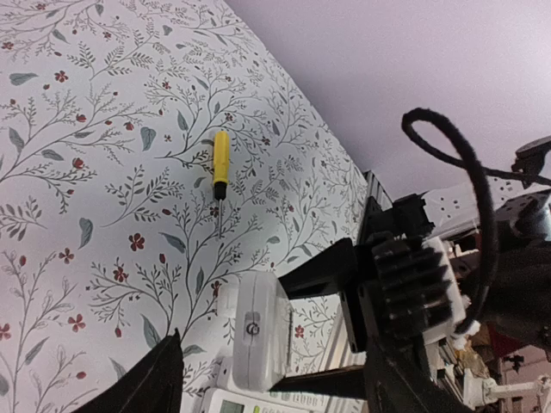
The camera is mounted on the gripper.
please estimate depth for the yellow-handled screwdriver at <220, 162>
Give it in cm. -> ~35.0 centimetres
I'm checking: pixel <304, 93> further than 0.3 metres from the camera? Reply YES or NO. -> YES
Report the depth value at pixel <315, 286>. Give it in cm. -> ~18.3 centimetres
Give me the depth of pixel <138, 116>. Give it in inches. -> ~11.9 inches
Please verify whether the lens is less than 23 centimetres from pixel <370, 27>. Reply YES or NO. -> NO
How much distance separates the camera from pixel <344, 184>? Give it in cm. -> ~61.7 centimetres
